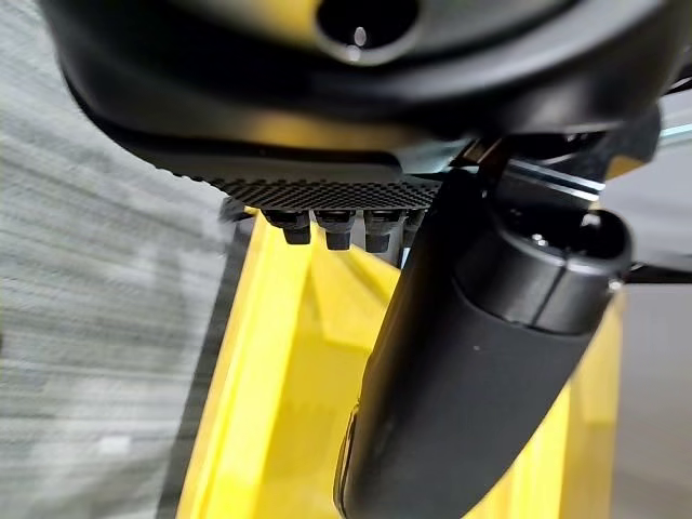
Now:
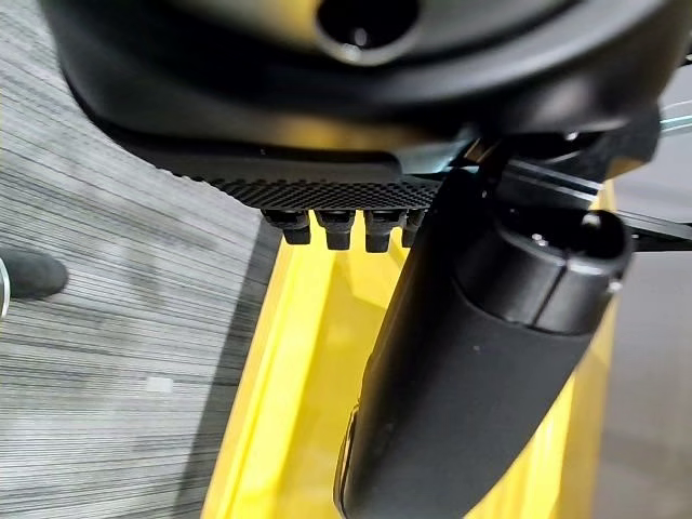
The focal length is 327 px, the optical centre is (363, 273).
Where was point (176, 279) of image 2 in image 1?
[130, 329]
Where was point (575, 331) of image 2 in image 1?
on the gripper
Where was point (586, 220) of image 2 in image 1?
on the gripper
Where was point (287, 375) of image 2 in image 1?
[245, 437]
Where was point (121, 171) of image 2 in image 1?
[62, 220]
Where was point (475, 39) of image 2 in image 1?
on the gripper
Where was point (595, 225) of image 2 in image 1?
on the gripper
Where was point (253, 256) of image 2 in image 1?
[219, 296]
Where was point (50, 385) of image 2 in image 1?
out of view
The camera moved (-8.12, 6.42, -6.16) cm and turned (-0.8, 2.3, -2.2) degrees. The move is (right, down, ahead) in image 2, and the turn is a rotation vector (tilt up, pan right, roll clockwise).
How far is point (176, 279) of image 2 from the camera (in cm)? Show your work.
In image 1: (130, 329)
Lens distortion: small
Without the rotation = (130, 329) rotated by (0.8, -2.3, 2.2) degrees = (108, 316)
Shift in x = 108 - 176 = -68 px
Pixels from centre = 108 - 363 = -255 px
Depth = (focal length · move right - pixels from centre · move ahead) / shift = (327 · (-8.12) - (-255) · (-6.16)) / (-68) = (-2655.24 - 1570.8) / (-68) = -4226.04 / (-68) = 62.1 cm
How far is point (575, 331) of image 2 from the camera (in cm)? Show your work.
In image 1: it moves with the camera, so can't triangulate
Estimated depth ≈ 7.0 cm
